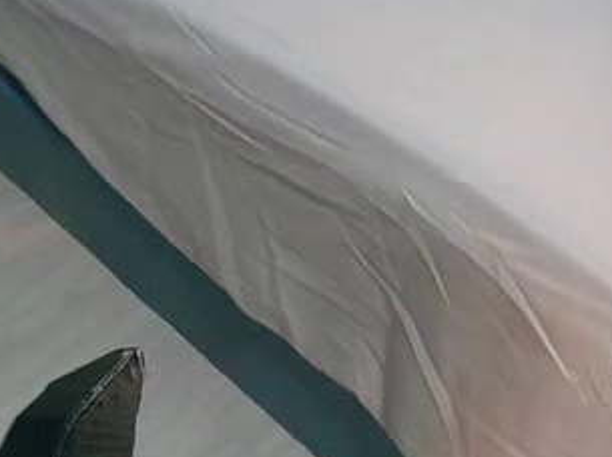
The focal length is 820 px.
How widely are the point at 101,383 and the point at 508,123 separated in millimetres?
401

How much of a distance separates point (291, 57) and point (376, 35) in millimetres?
56

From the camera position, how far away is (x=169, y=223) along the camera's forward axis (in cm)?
65.3

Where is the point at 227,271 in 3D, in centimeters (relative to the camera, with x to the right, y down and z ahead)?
(-5.9, 3.3, 61.2)

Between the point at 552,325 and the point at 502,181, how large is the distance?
0.08m

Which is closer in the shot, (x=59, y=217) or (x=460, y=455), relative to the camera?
(x=460, y=455)

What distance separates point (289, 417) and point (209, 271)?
243mm

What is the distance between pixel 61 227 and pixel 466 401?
66.3 centimetres

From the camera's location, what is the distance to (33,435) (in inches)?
3.33

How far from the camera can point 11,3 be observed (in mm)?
683

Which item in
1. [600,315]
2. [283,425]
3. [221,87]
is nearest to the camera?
[600,315]

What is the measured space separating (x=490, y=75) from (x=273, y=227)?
16.7cm

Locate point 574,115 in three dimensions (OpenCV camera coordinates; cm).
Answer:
(15.5, -6.5, 47.1)

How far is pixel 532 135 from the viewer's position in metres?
0.46

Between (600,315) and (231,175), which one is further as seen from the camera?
(231,175)

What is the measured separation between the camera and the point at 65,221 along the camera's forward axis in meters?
0.95

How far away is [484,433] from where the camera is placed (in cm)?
45.7

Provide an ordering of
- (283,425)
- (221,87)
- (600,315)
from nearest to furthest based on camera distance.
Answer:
1. (600,315)
2. (221,87)
3. (283,425)

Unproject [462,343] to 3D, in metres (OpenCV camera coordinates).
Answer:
(0.088, 0.065, 0.455)

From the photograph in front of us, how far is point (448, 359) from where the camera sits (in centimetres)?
46.4

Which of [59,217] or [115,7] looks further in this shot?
[59,217]

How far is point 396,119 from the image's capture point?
0.47 metres

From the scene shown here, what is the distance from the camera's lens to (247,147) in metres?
0.54
